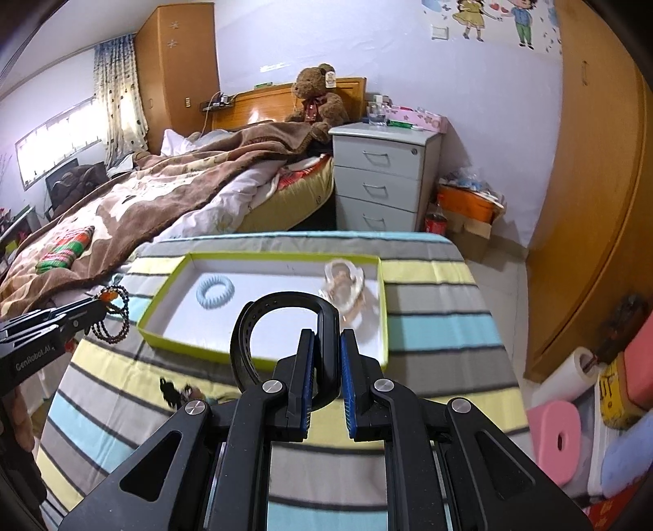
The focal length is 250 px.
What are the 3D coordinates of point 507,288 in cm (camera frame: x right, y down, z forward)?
(86.6, 6.6, 96.4)

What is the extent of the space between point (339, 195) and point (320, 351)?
1.06 metres

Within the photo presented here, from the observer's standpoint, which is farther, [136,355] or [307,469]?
[136,355]

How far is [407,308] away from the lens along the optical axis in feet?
0.93

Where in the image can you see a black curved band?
[245, 339]

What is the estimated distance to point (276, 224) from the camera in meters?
0.91

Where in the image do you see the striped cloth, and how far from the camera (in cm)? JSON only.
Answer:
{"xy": [441, 327], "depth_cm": 25.8}

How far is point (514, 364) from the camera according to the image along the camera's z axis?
67.9 centimetres

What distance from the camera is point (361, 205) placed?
41.91 inches

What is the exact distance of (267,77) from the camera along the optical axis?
1.38 m

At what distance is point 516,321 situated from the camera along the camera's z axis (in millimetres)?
818

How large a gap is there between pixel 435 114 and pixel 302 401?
1.25 meters

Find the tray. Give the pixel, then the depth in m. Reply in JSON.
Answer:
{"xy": [163, 327], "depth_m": 0.268}

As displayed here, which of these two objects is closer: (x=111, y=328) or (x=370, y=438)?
(x=370, y=438)

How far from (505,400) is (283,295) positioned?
0.23m

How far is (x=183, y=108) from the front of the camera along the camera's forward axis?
1.51m

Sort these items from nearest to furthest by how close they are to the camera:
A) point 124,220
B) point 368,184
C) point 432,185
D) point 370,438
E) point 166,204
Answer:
1. point 370,438
2. point 124,220
3. point 166,204
4. point 368,184
5. point 432,185

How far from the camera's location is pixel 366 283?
0.32m

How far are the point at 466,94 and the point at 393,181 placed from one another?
67.8cm

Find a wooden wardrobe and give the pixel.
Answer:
[592, 204]

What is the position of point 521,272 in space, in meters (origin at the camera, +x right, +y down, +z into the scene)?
(1.050, -0.013, 1.041)

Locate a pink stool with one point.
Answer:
[559, 437]
